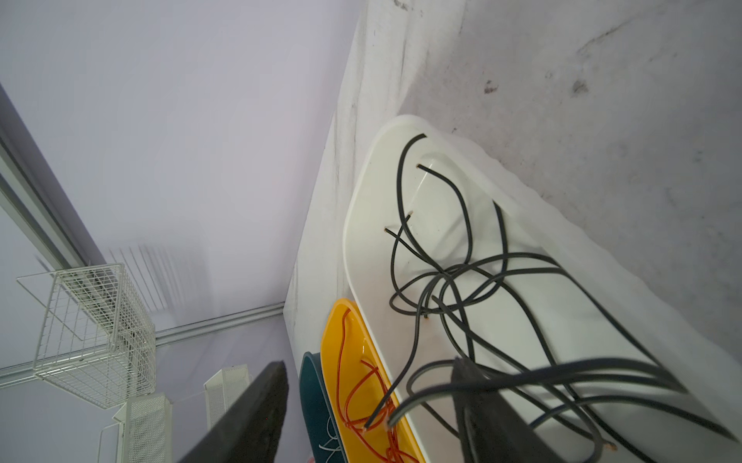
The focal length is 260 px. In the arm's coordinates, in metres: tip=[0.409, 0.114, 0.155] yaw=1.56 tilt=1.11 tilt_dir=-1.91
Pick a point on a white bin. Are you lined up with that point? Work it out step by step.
White bin: pixel (363, 176)
Spot straight below the gripper: (557, 294)
Error right in the picture ≈ -0.123 m
Error up in the picture ≈ 0.065 m
Picture right, in the arm's axes = (cos(yaw), sin(yaw)) = (cos(1.56), sin(1.56)) = (0.011, 1.000)
Picture up, in the arm's axes = (-sin(yaw), cos(yaw)) = (-1.000, 0.011)
Move = error right · picture right + error up · picture up = -0.123 · (0.011, 1.000) + 0.065 · (-1.000, 0.011) = (-0.066, -0.122) m
Target = tip + move = (0.409, 0.114) + (-0.066, -0.122) = (0.343, -0.008) m
Distance to move = √((-0.066)² + (-0.122)²) = 0.139 m
Lined up (within 0.02 m)? 0.139 ≥ 0.02, so no
